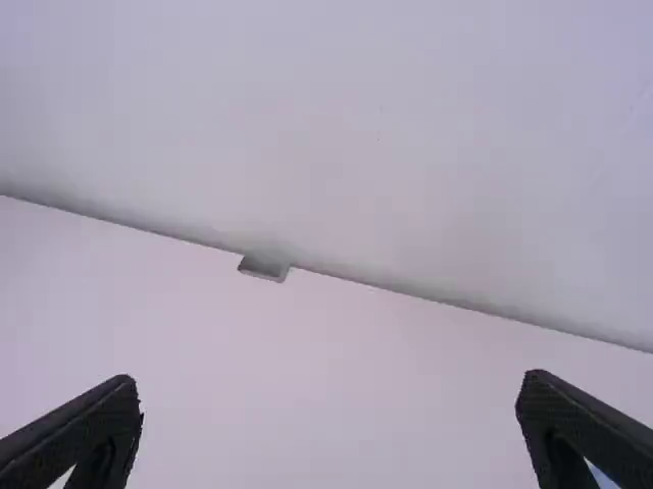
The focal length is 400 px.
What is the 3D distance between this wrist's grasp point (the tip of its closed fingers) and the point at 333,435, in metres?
0.326

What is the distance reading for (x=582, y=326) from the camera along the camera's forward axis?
1.678ft

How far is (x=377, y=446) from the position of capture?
1.252 feet

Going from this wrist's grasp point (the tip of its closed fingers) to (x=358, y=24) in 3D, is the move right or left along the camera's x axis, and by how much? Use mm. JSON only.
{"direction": "right", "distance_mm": 26}

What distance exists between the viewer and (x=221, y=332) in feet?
1.506

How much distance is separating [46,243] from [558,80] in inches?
24.42

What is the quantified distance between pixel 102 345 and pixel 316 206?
0.287m

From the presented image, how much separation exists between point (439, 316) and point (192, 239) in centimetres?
36.5

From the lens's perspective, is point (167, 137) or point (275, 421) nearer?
point (275, 421)

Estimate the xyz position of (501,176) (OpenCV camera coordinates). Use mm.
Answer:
(176, -74, 404)

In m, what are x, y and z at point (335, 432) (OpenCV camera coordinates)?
(0.007, 0.179, 0.389)

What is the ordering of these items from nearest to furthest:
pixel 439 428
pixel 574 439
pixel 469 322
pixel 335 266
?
pixel 574 439
pixel 439 428
pixel 469 322
pixel 335 266

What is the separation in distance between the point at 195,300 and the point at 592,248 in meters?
0.458

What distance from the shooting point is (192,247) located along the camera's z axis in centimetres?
55.4

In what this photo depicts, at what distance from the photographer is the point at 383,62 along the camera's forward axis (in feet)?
1.179

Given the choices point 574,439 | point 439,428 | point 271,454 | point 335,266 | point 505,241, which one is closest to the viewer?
point 574,439

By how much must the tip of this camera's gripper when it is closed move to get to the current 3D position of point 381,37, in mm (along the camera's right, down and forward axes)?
(46, -219, 251)

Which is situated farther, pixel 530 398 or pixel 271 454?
pixel 271 454

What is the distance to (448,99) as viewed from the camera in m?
0.366

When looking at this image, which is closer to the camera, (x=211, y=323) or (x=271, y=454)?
(x=271, y=454)

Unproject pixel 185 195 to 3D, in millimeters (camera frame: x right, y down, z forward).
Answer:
(-191, -73, 536)

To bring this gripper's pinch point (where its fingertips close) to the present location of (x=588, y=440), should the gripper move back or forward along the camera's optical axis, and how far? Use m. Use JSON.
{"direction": "back", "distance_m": 0.024}

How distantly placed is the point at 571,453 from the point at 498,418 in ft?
1.245

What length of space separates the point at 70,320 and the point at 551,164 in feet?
1.764

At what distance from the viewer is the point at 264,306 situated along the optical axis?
491 millimetres

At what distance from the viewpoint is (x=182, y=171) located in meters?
0.510

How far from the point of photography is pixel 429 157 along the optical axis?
41.1 centimetres
